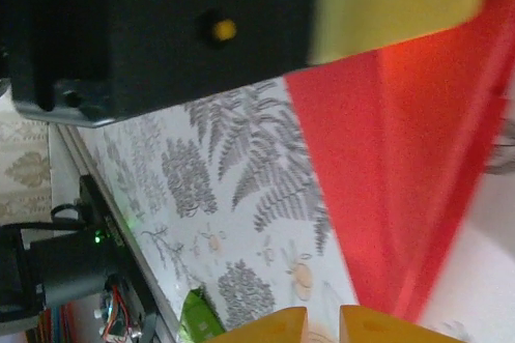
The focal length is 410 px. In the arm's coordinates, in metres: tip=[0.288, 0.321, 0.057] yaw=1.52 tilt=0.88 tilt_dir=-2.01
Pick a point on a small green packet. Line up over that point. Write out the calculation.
Small green packet: pixel (199, 321)
Going straight down, the gripper lands at: (431, 272)
Error right in the image: about -0.154 m
Error up in the image: about -0.075 m
Image right, in the arm's axes = (cos(yaw), sin(yaw)) = (cos(1.52), sin(1.52)) = (0.051, 0.999)
Image up, in the arm's axes = (-sin(yaw), cos(yaw)) = (-0.999, 0.051)
Move = error right * image right + error up * image up = -0.154 * (0.051, 0.999) + (-0.075) * (-0.999, 0.051) = (0.067, -0.158) m
New position = tip + move = (0.288, 0.321) + (0.067, -0.158) = (0.355, 0.163) m
Distance to move = sqrt(0.067^2 + (-0.158)^2) = 0.172 m
Already lined up (within 0.02 m)? 0.172 >= 0.02, so no
